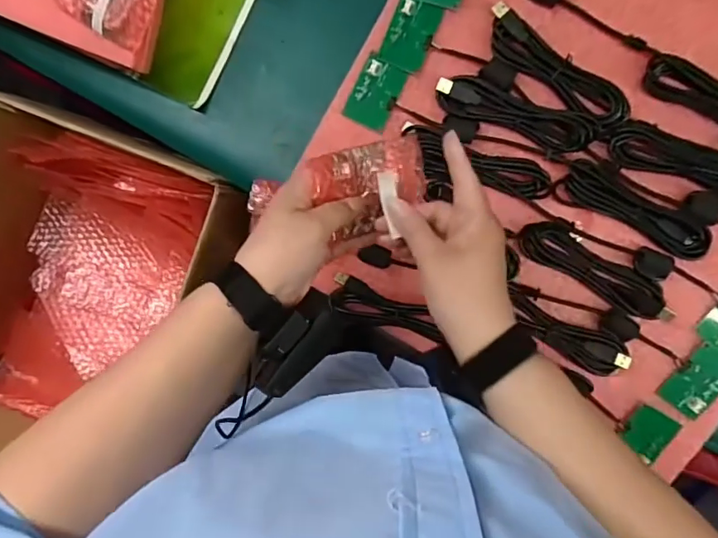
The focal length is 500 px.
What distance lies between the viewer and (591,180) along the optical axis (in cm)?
48.3

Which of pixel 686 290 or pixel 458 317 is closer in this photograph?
pixel 458 317

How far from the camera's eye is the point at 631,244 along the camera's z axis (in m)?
0.50

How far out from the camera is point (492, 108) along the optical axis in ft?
1.60

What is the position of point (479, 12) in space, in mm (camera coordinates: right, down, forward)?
(115, -245, 486)

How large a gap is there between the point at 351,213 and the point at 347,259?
15.4 cm

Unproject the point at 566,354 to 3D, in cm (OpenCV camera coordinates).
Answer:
(20.5, 8.5, 50.3)

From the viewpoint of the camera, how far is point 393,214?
37.2 centimetres

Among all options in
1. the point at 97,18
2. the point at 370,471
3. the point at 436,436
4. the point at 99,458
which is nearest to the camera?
the point at 370,471

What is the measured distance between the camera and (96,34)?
1.597 feet

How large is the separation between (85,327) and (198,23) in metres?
0.41

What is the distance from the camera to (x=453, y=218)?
1.226ft

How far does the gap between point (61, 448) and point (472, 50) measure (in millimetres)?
471

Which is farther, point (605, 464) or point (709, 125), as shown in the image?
point (709, 125)

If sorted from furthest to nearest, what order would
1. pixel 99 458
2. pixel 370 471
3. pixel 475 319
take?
1. pixel 475 319
2. pixel 99 458
3. pixel 370 471

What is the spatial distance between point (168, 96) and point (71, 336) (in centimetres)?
34.0

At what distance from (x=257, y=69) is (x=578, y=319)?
0.43 meters

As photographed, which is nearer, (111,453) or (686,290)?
(111,453)

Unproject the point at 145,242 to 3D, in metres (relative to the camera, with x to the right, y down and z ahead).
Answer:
(-0.287, -0.035, 0.669)

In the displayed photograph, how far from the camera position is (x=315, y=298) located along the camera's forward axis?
21.68 inches

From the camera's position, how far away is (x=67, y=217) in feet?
2.23

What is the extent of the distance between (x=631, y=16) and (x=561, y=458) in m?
0.40

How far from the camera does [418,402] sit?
1.003 feet
